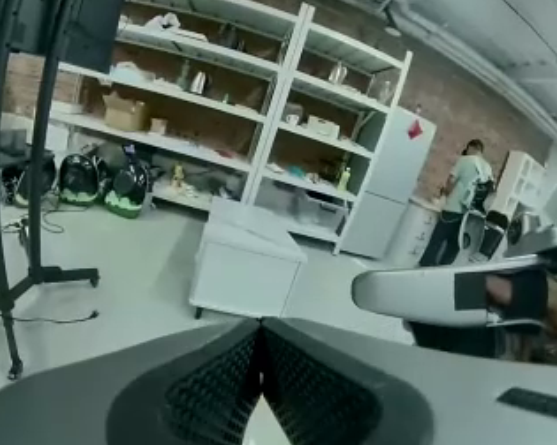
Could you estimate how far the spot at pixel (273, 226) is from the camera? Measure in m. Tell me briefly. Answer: 1.71 metres, roughly.
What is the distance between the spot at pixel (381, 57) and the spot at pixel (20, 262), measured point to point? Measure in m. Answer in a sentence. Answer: It comes to 2.87 metres.
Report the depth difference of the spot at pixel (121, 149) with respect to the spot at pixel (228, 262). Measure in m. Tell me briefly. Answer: Around 0.69 metres deeper.
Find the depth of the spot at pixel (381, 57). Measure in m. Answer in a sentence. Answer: I'd say 1.96 metres.
